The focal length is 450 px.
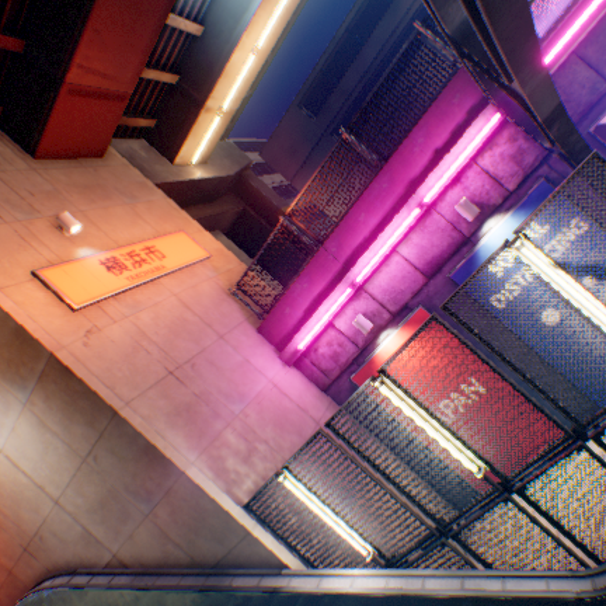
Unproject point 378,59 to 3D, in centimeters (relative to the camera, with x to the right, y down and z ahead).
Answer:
(478, -1529, 2709)

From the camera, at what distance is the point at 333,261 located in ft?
33.7

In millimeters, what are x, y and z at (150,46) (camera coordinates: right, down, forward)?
(-3788, -6523, 11611)

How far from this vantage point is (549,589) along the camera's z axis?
5.51 m

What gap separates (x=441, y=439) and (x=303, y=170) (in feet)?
91.0

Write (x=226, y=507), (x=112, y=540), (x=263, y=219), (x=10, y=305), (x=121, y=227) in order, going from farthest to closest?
(x=263, y=219) → (x=121, y=227) → (x=112, y=540) → (x=10, y=305) → (x=226, y=507)

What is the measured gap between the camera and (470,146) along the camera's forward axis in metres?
8.07

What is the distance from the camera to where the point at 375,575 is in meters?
6.84

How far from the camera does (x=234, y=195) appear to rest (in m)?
21.2

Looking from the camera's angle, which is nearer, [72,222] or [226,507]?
[226,507]

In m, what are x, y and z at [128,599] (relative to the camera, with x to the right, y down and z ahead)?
(-3.09, 5.34, 8.79)

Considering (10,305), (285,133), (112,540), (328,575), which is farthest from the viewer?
(285,133)

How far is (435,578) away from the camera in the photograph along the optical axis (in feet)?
20.9

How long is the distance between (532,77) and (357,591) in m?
6.94

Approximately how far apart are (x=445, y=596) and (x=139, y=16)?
12933 millimetres

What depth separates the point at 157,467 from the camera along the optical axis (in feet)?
26.7

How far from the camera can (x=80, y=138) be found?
40.0ft

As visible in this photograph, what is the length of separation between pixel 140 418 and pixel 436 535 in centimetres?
519

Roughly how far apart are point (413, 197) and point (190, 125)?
394 inches

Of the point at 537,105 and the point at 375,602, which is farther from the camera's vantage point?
the point at 375,602

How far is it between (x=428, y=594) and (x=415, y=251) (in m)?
6.08

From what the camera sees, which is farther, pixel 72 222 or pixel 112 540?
pixel 72 222

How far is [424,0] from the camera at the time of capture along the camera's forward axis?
11.9ft
